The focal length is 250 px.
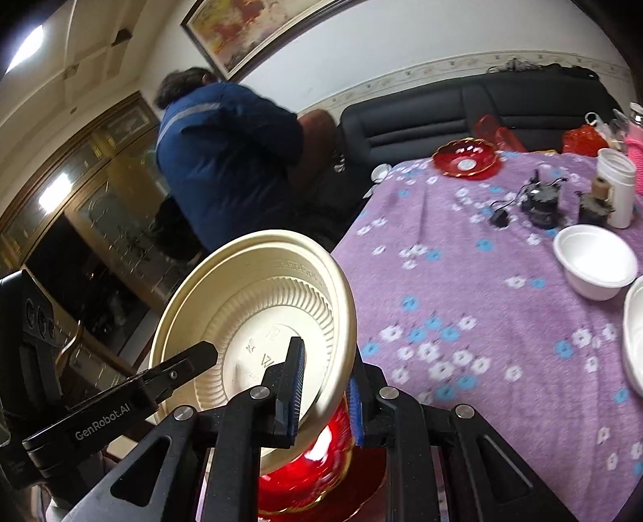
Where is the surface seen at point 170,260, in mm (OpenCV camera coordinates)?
(-1833, -30, 2655)

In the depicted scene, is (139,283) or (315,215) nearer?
(315,215)

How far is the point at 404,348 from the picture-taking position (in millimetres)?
274

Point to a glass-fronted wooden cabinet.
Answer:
(90,204)

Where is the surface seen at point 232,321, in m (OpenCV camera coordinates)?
(-0.066, 0.044, 0.174)

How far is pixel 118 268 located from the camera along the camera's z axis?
6.974ft

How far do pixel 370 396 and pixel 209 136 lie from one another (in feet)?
2.481

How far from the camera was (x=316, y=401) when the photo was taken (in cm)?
8.5

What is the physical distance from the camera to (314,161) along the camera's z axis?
1522 mm

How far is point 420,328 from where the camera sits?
11.14 inches

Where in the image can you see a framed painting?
(257,25)

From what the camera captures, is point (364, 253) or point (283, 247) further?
point (364, 253)

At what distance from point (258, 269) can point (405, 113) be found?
55.89 inches

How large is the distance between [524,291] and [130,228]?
318.8 centimetres

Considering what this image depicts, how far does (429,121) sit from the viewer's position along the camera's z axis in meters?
1.131

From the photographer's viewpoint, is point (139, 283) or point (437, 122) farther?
point (139, 283)

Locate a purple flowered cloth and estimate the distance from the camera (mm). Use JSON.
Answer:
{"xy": [466, 291], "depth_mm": 283}

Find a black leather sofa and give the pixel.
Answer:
(478, 115)

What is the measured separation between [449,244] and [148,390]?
1.311 ft

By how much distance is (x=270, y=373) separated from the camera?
88mm

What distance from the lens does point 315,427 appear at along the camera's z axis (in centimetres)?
8.1
